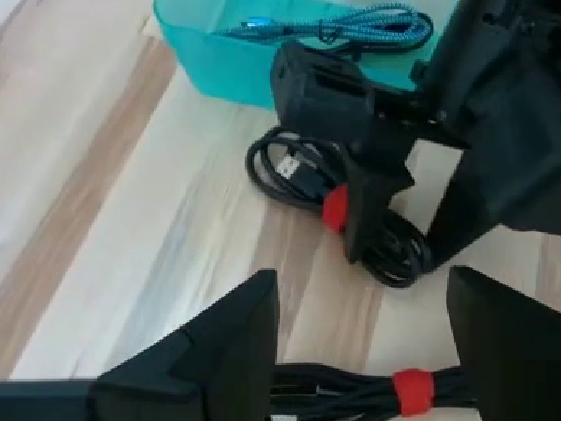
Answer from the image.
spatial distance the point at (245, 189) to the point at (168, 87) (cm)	9.4
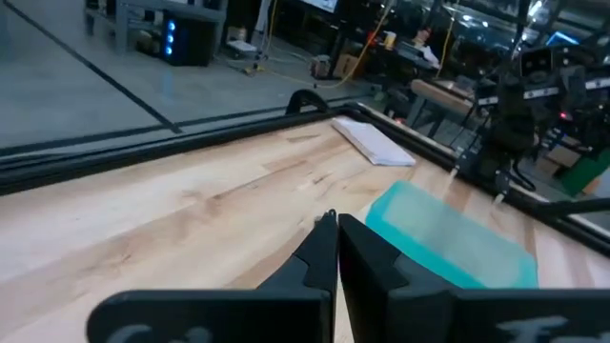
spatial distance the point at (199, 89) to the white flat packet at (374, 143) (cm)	253.6
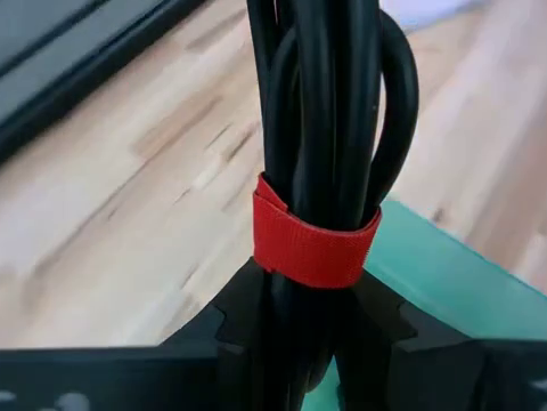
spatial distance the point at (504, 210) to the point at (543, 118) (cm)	9.8
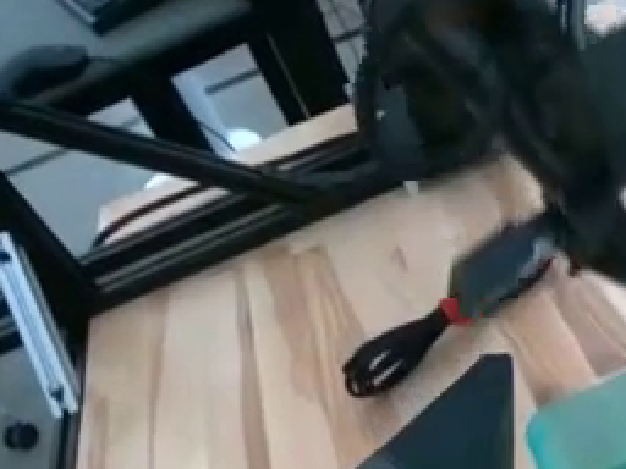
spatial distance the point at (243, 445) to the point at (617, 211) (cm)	35.4
